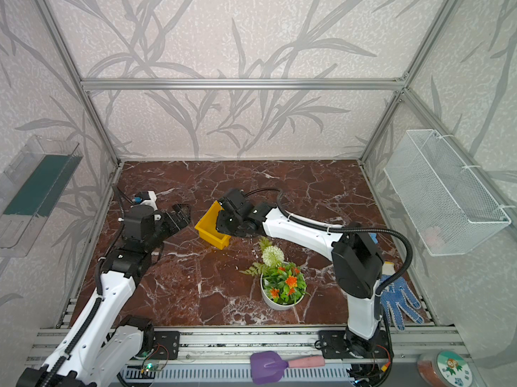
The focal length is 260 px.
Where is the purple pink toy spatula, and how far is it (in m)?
(267, 366), 0.706 m
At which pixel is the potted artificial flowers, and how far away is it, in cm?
(283, 282), 68.5 cm
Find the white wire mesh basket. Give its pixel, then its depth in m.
(450, 217), 0.779 m
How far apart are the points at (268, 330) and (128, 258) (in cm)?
49.6
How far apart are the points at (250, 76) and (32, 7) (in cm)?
69.2
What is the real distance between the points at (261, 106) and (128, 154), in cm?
66.9
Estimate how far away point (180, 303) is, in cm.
82.8
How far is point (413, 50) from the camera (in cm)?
89.4
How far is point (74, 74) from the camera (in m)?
0.91
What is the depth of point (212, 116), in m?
1.10
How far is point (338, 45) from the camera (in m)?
0.88
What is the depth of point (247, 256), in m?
0.93
